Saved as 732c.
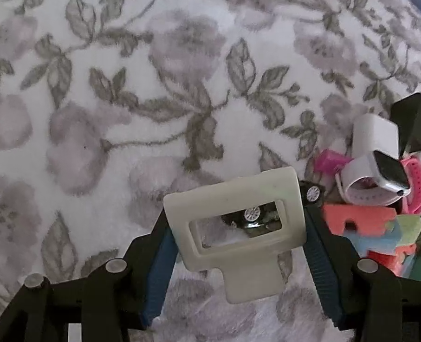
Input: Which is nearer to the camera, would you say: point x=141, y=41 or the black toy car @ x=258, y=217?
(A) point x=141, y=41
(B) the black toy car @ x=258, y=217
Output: (B) the black toy car @ x=258, y=217
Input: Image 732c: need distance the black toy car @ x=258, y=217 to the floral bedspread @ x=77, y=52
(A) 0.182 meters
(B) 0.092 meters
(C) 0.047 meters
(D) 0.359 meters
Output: (A) 0.182 meters
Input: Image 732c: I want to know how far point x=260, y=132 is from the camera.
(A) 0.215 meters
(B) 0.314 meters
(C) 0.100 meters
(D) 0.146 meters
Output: (A) 0.215 meters
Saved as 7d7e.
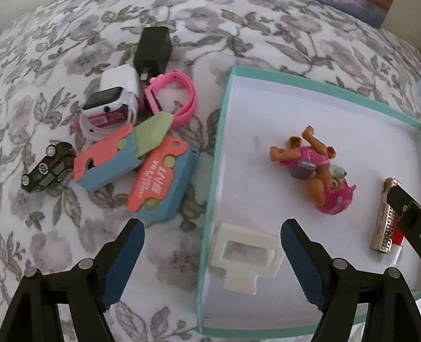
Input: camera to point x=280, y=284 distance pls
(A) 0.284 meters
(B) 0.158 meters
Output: (B) 0.158 meters
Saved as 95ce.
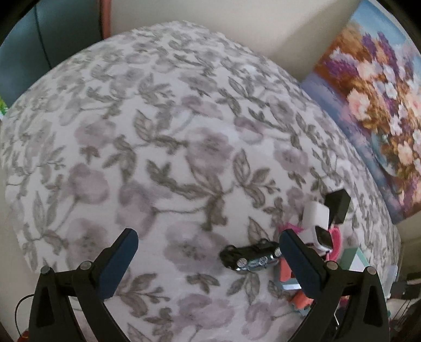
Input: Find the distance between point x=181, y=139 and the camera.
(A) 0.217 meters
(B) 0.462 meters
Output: (A) 0.217 meters
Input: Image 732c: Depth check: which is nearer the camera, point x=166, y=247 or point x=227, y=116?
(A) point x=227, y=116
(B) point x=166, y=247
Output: (B) point x=166, y=247
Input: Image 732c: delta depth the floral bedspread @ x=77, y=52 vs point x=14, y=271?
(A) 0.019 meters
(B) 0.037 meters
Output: (B) 0.037 meters
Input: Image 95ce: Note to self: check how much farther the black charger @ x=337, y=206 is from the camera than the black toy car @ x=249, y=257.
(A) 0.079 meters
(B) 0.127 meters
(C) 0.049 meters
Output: (C) 0.049 meters
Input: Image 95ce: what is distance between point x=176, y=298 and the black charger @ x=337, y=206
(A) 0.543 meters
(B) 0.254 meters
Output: (B) 0.254 meters
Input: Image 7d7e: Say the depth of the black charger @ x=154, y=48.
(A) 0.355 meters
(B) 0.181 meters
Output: (B) 0.181 meters
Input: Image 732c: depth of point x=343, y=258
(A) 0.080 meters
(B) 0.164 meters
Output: (A) 0.080 meters
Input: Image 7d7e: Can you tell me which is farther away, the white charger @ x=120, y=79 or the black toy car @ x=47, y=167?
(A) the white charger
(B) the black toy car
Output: (A) the white charger
